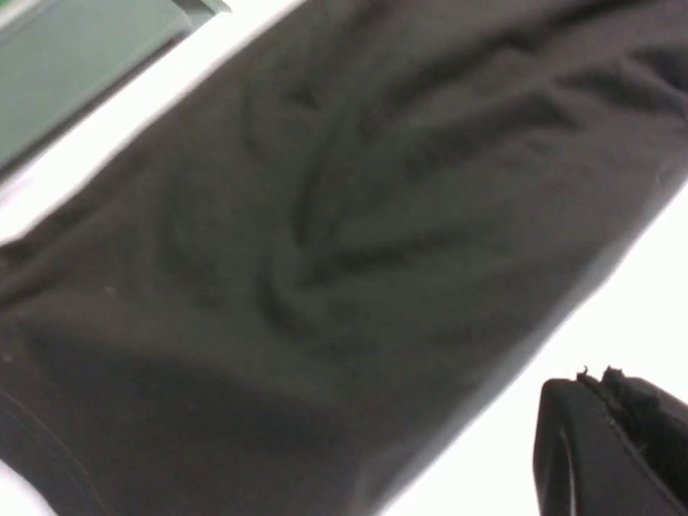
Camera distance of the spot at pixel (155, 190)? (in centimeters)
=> 35.9 centimeters from the camera.
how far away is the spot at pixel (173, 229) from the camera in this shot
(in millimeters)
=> It's roughly 348 millimeters from the lens.
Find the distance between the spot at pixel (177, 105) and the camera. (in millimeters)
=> Depth: 381 millimeters.
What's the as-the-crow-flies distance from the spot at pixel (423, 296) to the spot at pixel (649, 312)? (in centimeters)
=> That's roughly 10.4 centimeters.
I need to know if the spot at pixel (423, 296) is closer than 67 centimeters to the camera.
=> Yes.
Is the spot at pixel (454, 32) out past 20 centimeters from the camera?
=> Yes.
